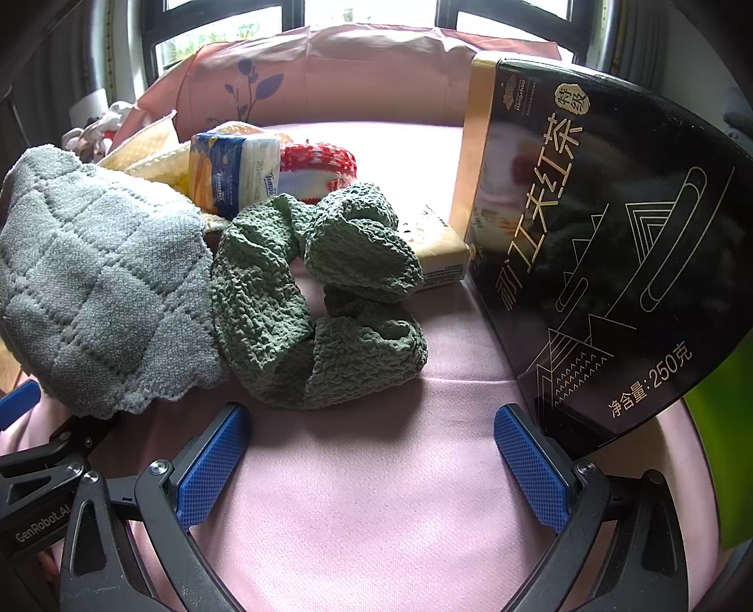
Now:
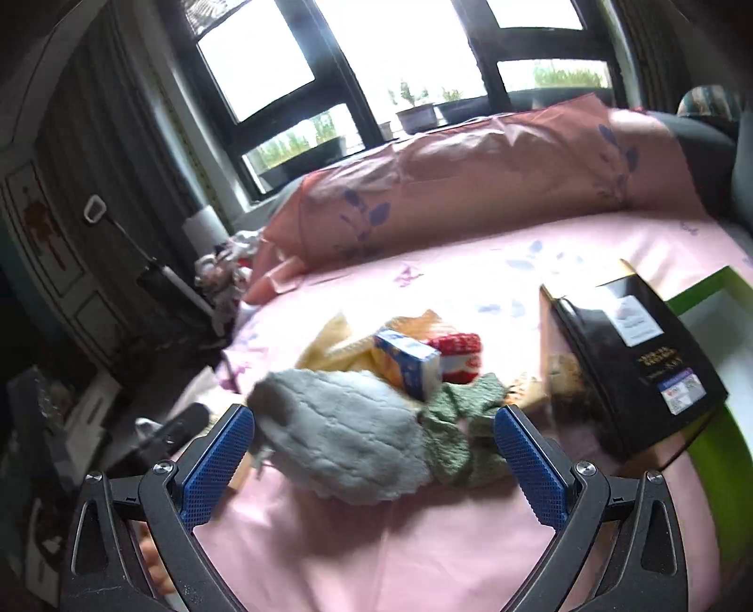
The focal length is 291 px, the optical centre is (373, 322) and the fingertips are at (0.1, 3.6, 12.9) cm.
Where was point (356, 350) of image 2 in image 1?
[166, 164]
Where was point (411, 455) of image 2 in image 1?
[177, 307]
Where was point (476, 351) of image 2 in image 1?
[347, 173]
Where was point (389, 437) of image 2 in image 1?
[143, 261]
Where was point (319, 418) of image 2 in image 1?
[49, 221]
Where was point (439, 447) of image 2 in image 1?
[242, 302]
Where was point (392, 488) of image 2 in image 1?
[133, 382]
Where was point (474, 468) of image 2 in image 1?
[315, 360]
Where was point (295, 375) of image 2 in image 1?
[49, 154]
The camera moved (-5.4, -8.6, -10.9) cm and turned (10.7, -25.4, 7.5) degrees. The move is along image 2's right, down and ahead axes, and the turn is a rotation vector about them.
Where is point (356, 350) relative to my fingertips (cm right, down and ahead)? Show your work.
Match in image 1: (166, 164)
Lens distortion: too large to triangulate
Depth ≈ 30.0 cm
Right of the camera = (x - centre x) × depth / focal length = (356 - 373) × 30.0 / 291 = -1.8 cm
Down from the camera = (y - centre y) × depth / focal length = (350 - 322) × 30.0 / 291 = 2.9 cm
Offset = (right, down, depth) - fingertips = (-1.8, 2.9, 30.0) - (0.1, 3.6, 12.9) = (-1.9, -0.7, 17.1) cm
Between the fingers? no
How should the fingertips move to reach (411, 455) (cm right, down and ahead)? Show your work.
Match in image 1: (177, 307)
Lens distortion: too large to triangulate
Depth ≈ 20.7 cm
Right of the camera ≈ 2.9 cm
Down from the camera ≈ 10.3 cm
Offset = (right, down, depth) - fingertips = (2.9, 10.3, 20.7) - (0.1, 3.6, 12.9) = (2.8, 6.7, 7.8) cm
Between the fingers? no
